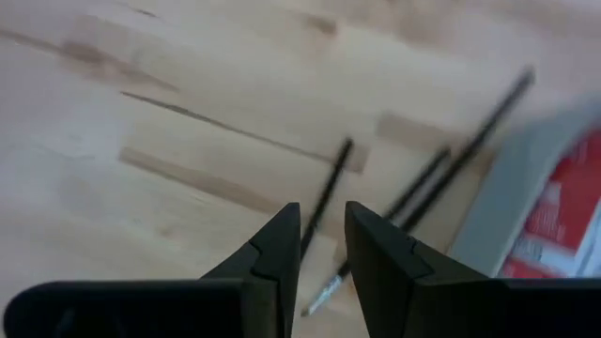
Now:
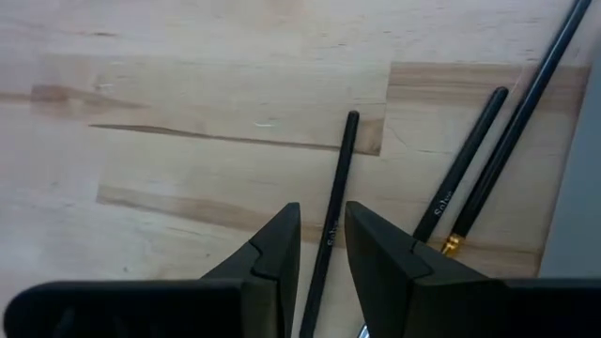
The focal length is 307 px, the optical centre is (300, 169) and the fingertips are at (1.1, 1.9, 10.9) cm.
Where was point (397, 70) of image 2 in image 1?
[387, 117]
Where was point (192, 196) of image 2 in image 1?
[205, 172]
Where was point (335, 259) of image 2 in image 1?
[316, 242]
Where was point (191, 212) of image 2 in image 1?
[202, 184]
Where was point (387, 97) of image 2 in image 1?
[376, 133]
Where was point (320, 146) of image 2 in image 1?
[318, 157]
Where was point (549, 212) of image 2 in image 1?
[455, 233]
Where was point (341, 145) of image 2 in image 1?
[333, 159]
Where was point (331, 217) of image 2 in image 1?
[317, 210]
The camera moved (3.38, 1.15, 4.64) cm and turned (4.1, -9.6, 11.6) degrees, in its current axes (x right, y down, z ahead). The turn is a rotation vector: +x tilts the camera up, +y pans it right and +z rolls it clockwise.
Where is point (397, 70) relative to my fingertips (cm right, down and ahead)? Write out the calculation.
Same point in image 1: (387, 117)
Lens distortion: small
Corrected for the turn = (387, 117) rotated by (-4.1, 9.6, -11.6) degrees = (433, 114)
Shift in y = 114 - 70 = 44 px
Pixels from centre = 114 - 169 = -55 px
Depth = (focal length × move down - pixels from centre × move ahead) / shift = (307 × 1.15 - (-55) × 4.64) / 44 = (353.05 - (-255.2)) / 44 = 608.25 / 44 = 13.8 cm
Right of the camera = (x - centre x) × depth / focal length = (397 - 300) × 13.8 / 307 = 4.4 cm
Down from the camera = (y - centre y) × depth / focal length = (70 - 169) × 13.8 / 307 = -4.5 cm
From the fingertips = (right, down, depth) - fingertips = (4.4, -4.5, 13.8) - (1.1, 1.9, 10.9) = (3.3, -6.4, 2.9) cm
Is that point where the fingertips would close? no
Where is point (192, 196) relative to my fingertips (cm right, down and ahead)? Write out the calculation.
Same point in image 1: (205, 172)
Lens distortion: small
Corrected for the turn = (205, 172) rotated by (-4.1, 9.6, -11.6) degrees = (263, 207)
Shift in x = 263 - 192 = 71 px
Pixels from centre = 263 - 300 = -37 px
Depth = (focal length × move right - pixels from centre × move ahead) / shift = (307 × 3.38 - (-37) × 4.64) / 71 = (1037.66 - (-171.68)) / 71 = 1209.34 / 71 = 17.0 cm
Right of the camera = (x - centre x) × depth / focal length = (192 - 300) × 17.0 / 307 = -6.0 cm
Down from the camera = (y - centre y) × depth / focal length = (196 - 169) × 17.0 / 307 = 1.5 cm
From the fingertips = (right, down, depth) - fingertips = (-6.0, 1.5, 17.0) - (1.1, 1.9, 10.9) = (-7.1, -0.4, 6.1) cm
Is that point where the fingertips would close? no
